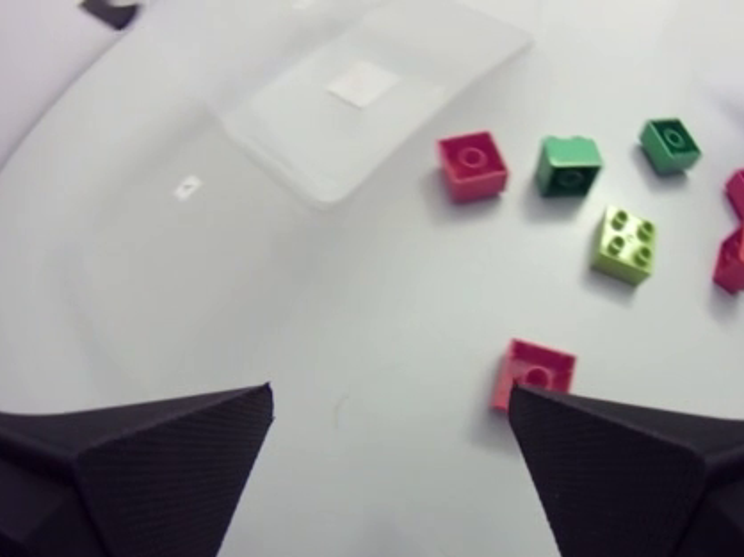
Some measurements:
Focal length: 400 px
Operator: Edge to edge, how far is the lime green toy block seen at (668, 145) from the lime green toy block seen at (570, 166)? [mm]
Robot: 53
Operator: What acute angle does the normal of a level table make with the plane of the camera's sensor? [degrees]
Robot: 67
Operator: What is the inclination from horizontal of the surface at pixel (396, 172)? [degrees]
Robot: 0
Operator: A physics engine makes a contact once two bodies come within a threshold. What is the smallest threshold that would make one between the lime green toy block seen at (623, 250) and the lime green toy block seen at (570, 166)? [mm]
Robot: 21
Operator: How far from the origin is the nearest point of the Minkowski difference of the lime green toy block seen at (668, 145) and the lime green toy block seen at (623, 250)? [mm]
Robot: 53
